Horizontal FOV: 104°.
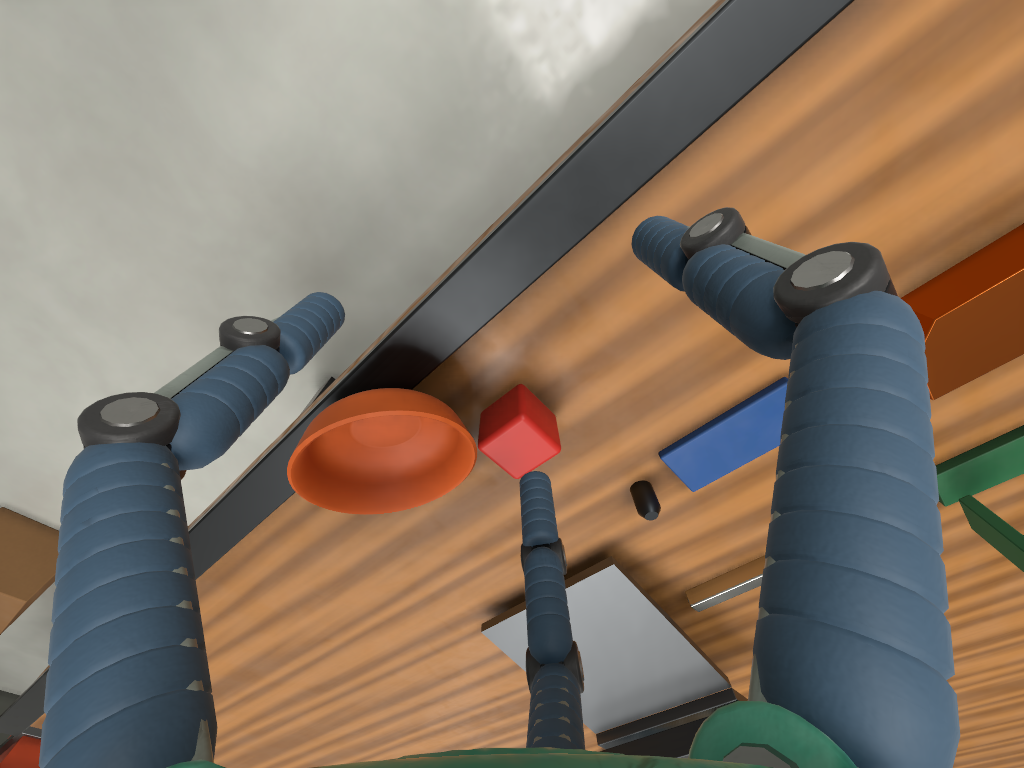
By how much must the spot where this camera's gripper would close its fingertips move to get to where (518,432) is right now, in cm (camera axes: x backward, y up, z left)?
(-7.5, -4.0, -0.7)

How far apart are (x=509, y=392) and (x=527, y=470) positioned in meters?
0.05

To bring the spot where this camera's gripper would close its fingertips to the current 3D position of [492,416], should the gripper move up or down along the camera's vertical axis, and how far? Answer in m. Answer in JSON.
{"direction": "down", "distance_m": 0.032}

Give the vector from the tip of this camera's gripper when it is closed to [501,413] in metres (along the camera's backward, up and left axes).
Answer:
(-0.089, -0.029, 0.003)

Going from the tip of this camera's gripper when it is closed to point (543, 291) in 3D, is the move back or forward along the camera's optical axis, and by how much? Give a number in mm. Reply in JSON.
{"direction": "forward", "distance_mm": 71}

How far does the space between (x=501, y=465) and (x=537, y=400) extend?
0.05m

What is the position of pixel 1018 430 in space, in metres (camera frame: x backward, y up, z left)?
(-0.294, -0.034, -0.373)

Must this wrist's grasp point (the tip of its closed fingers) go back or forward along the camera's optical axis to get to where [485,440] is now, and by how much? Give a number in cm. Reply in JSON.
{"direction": "forward", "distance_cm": 8.1}

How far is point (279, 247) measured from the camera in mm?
1041

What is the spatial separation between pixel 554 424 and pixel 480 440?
0.170ft

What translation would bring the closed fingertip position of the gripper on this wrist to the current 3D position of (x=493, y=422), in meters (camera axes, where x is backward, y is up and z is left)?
(-0.088, -0.035, 0.008)

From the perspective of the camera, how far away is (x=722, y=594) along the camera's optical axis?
376 mm

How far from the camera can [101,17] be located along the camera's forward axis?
804 mm

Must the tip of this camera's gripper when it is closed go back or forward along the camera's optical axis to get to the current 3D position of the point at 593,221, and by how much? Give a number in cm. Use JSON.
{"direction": "forward", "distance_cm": 3.9}

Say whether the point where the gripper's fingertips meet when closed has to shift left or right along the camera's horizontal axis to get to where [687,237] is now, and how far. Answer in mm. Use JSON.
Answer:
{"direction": "right", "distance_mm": 50}

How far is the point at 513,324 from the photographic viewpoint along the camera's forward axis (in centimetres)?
24.8

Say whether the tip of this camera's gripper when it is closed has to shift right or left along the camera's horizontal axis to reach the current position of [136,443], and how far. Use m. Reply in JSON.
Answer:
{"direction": "left", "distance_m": 0.067}

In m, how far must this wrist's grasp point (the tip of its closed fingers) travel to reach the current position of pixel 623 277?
0.11

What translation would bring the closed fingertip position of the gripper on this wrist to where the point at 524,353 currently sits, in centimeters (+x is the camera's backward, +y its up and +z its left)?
(-9.2, 0.9, -1.2)

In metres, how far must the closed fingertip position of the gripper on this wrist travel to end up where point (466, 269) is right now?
0.08
